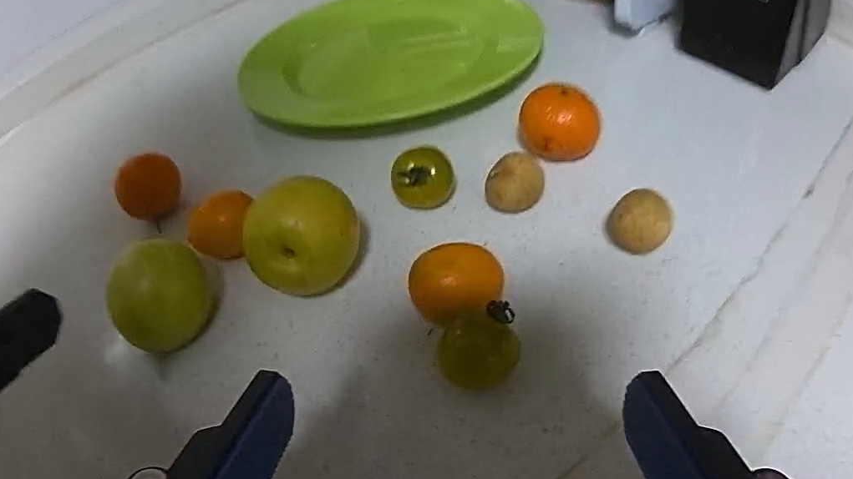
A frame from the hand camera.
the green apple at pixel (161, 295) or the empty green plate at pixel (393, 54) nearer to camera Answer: the green apple
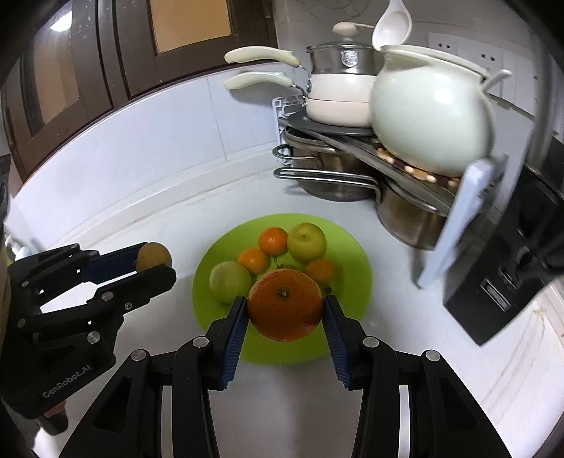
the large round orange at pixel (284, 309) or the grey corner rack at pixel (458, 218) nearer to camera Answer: the large round orange
